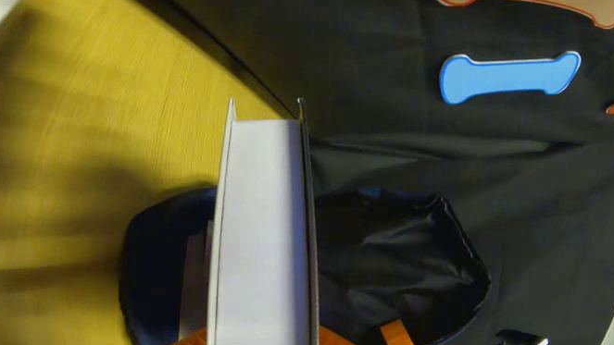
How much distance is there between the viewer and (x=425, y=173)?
31.69 inches

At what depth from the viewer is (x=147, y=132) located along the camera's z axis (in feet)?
0.953

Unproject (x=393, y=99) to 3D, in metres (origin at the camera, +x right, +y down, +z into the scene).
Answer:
(0.153, -0.146, 0.485)

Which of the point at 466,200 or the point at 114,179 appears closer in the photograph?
the point at 114,179

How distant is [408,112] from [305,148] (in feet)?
1.496

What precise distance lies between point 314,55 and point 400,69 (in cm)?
12.9

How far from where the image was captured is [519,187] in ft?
2.599

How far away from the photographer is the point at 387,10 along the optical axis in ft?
0.894

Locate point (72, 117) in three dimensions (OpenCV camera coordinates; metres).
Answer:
(-0.213, -0.064, 0.203)

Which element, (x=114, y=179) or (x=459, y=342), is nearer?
(x=114, y=179)

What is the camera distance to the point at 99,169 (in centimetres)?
23.2

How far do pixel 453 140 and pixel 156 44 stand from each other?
65.4 centimetres

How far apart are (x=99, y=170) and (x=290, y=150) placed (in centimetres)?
21.3

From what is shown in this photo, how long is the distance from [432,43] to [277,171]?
32.6 cm

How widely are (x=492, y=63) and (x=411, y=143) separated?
1.168 ft

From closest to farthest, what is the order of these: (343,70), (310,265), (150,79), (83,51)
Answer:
(310,265) → (83,51) → (150,79) → (343,70)

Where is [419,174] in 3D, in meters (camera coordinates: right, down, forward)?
(0.327, 0.002, 0.809)

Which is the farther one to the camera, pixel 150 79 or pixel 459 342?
pixel 459 342

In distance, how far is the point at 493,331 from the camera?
0.751 metres

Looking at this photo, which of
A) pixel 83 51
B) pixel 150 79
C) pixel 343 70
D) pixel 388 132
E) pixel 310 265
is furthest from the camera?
pixel 388 132

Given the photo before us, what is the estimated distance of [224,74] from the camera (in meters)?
0.433

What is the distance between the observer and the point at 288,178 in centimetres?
13.0

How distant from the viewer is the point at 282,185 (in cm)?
12.8
